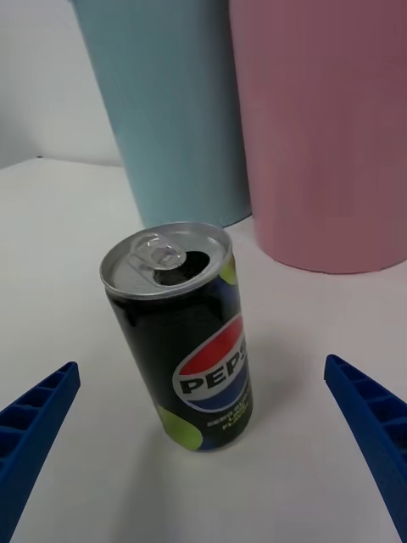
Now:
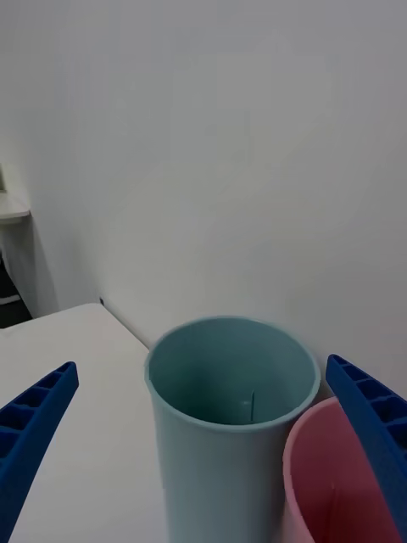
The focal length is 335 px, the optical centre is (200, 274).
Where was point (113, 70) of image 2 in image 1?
out of view
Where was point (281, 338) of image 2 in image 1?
out of view
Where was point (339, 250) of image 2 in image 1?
out of view
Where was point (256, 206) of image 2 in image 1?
out of view
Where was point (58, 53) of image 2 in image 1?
out of view
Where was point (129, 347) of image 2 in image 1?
[77, 169]
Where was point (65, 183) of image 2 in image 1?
out of view
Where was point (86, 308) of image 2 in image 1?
[23, 164]
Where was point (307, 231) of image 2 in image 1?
out of view
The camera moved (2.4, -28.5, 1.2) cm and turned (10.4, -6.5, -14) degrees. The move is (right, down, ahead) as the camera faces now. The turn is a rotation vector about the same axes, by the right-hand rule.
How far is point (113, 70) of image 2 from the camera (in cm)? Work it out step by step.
Same point in image 1: out of view, so can't triangulate
Depth ≈ 55.0 cm
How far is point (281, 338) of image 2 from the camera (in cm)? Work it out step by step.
Same point in image 1: out of view, so can't triangulate
Depth ≈ 36.5 cm
